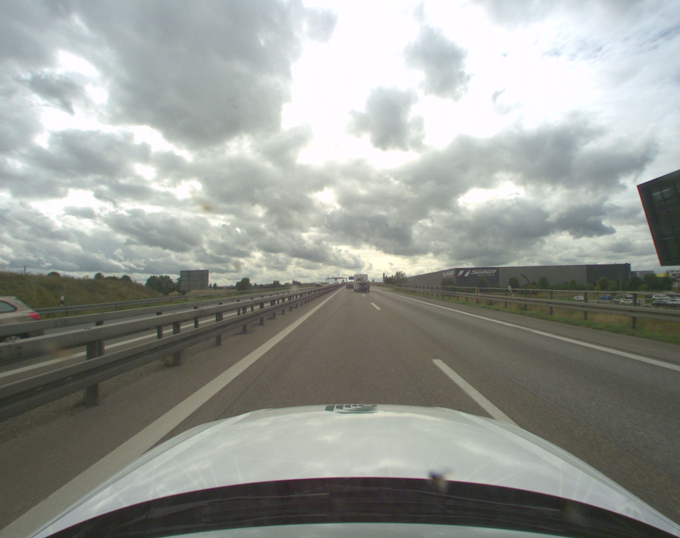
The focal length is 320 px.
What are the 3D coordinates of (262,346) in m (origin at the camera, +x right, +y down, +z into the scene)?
(-1.90, 1.87, 7.84)

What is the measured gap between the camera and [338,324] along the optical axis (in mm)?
11592

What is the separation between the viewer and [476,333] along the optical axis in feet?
30.0

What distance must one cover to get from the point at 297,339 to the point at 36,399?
5828 mm

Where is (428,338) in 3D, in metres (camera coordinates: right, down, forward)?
(2.36, 1.82, 8.33)

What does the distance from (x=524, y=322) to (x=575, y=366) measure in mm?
6531

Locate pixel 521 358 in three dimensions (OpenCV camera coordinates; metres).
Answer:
(3.54, 1.72, 6.07)

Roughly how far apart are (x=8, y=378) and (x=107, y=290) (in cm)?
4484

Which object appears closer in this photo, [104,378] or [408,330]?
[104,378]

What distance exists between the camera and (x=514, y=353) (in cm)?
647

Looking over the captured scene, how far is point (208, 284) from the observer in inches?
1796

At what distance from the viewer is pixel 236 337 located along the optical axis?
9315 mm

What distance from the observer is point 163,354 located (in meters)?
5.17

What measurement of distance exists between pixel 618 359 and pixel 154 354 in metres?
8.25

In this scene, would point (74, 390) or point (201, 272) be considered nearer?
point (74, 390)

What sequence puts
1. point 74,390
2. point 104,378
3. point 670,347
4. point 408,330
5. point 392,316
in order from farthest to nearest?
point 392,316 > point 408,330 > point 670,347 > point 104,378 > point 74,390

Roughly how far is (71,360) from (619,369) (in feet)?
35.0

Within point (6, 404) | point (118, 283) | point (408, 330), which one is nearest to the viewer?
point (6, 404)

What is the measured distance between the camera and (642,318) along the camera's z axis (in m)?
9.45

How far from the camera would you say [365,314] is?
49.6 ft

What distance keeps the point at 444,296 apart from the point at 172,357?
2665 centimetres

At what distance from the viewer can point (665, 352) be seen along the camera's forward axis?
6405 millimetres

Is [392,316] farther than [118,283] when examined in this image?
No
